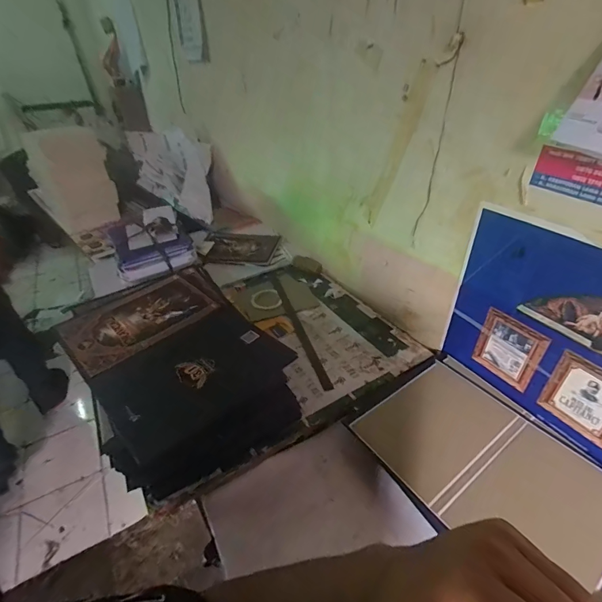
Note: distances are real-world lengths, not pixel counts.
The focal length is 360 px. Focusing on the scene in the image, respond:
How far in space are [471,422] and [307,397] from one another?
34.0 cm

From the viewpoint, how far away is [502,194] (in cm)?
63.9

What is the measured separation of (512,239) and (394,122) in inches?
14.37

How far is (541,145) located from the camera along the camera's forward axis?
0.56 meters

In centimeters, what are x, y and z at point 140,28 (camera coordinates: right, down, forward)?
(-94.5, -160.7, 210.4)

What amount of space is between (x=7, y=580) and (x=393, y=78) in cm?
206.8

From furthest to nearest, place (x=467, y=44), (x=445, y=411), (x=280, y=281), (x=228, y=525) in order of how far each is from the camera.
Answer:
(x=280, y=281) > (x=445, y=411) > (x=228, y=525) > (x=467, y=44)

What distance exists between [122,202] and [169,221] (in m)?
0.68

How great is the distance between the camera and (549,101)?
0.54 metres

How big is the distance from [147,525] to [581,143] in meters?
1.72

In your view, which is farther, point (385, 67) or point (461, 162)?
point (385, 67)

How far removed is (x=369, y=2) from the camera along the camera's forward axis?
73.1 cm

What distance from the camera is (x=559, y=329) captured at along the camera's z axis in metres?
0.63

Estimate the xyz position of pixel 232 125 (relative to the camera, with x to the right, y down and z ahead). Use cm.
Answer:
(-29.8, -76.9, 156.0)

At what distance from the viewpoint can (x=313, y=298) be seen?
1110 mm

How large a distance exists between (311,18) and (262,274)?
73.9 centimetres

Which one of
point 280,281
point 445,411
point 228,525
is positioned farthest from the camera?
point 280,281

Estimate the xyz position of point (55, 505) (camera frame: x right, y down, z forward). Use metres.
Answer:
(-1.041, 0.867, 1.513)

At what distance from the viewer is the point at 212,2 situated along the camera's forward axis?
1.28 m

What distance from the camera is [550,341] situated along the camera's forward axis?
25.64 inches

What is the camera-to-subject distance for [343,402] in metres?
0.80

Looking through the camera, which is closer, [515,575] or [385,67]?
[515,575]

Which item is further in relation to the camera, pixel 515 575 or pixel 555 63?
pixel 555 63
